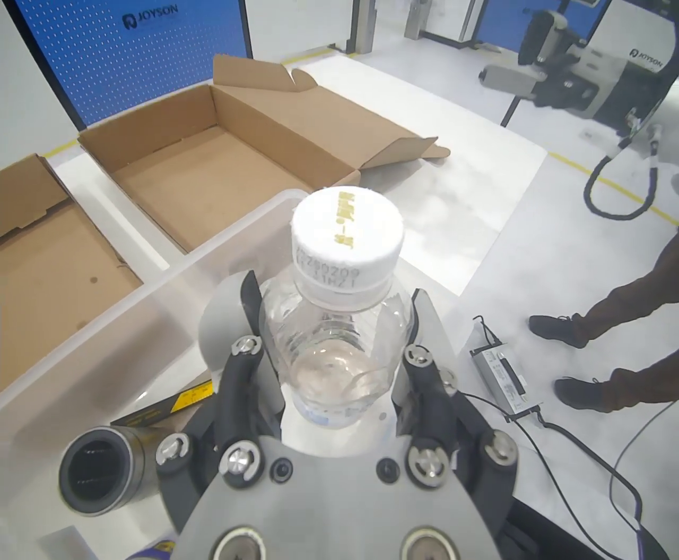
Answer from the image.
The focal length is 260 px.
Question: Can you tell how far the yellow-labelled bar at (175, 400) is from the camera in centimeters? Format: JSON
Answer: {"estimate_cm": 22.0}

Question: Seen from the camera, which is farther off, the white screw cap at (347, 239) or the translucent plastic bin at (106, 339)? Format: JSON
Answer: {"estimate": "translucent plastic bin"}

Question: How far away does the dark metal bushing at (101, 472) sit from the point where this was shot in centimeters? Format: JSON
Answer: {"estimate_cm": 15.2}

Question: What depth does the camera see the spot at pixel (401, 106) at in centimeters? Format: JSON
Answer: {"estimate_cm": 54.6}

